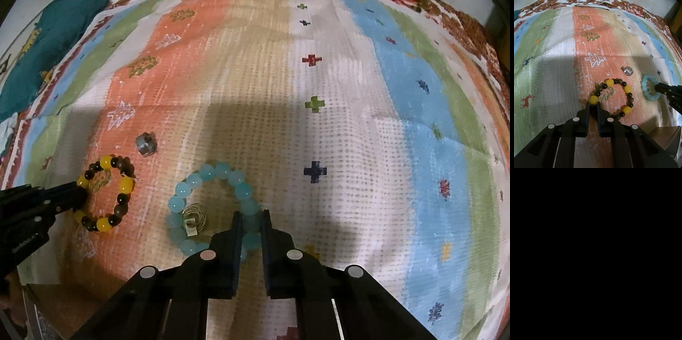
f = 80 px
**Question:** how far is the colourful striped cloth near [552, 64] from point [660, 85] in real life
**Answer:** 24.1 centimeters

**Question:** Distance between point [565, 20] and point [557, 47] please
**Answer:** 15.2 centimeters

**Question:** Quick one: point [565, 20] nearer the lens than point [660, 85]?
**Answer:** Nope

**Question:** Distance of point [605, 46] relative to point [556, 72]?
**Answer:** 12.2 centimeters

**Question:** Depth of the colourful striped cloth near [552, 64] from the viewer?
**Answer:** 12.9 centimeters

